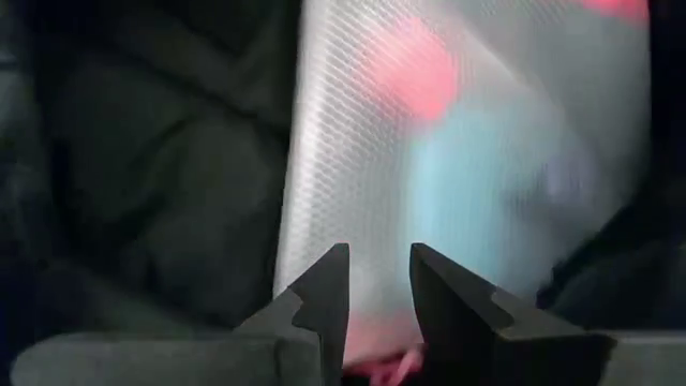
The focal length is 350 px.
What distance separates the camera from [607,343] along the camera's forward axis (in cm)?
3.6

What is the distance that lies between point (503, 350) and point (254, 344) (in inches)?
1.65

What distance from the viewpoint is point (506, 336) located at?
0.06 metres

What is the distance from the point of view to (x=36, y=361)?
3.5cm

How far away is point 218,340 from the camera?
3.4 cm

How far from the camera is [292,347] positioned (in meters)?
0.04

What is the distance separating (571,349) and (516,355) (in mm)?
12

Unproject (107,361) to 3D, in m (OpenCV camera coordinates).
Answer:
(-0.024, 0.017, 0.034)

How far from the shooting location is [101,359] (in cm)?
3.4

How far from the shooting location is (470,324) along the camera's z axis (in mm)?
66

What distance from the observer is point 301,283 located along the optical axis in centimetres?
7.5

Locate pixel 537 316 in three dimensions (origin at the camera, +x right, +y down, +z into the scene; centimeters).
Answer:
(3.5, 2.2, 6.2)

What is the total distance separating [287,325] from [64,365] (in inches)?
1.21

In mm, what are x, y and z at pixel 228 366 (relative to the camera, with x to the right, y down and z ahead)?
(-12, 17, 35)

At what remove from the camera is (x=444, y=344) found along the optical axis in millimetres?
79
